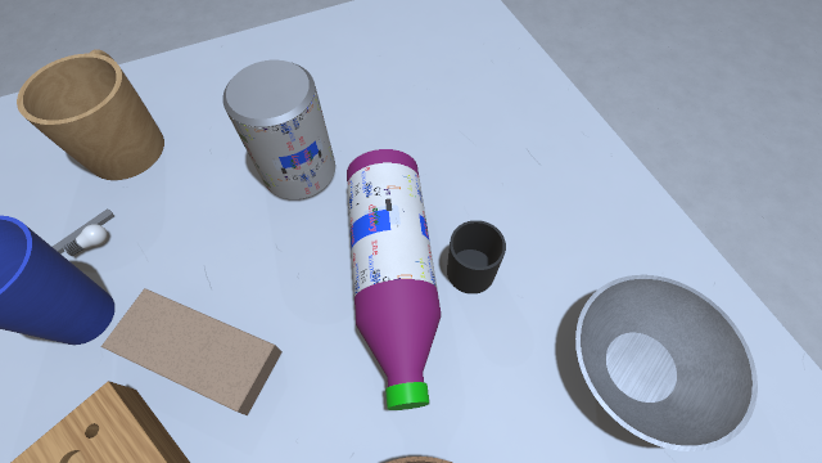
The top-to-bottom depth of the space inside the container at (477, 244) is 47 millimetres.
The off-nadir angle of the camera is 29 degrees.
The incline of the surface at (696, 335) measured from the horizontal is 47 degrees.
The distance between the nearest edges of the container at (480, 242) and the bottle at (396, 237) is 14 millimetres.
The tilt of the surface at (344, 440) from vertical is 90 degrees.
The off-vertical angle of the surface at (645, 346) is 90 degrees.
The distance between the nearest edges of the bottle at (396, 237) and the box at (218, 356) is 65 millimetres.
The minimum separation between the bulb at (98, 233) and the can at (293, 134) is 146 millimetres.
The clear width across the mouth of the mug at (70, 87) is 78 millimetres.
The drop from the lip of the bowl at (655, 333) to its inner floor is 37 millimetres.
